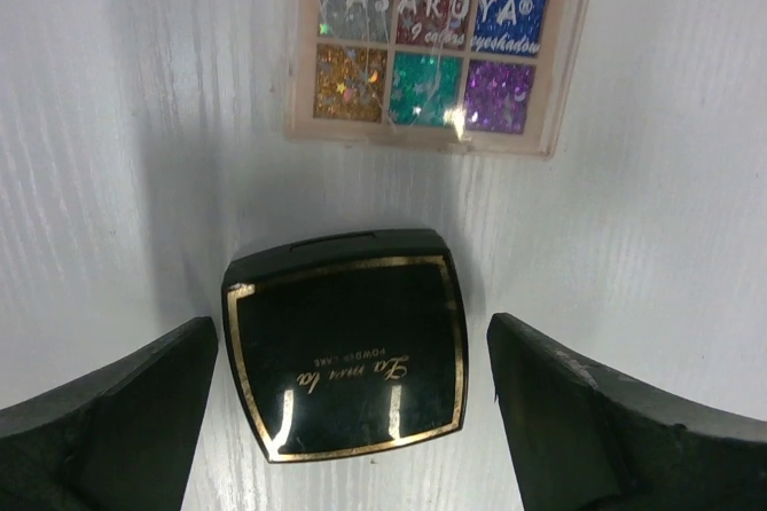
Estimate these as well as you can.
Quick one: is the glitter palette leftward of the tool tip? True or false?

false

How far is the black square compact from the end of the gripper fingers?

14 millimetres

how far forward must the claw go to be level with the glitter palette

36 millimetres

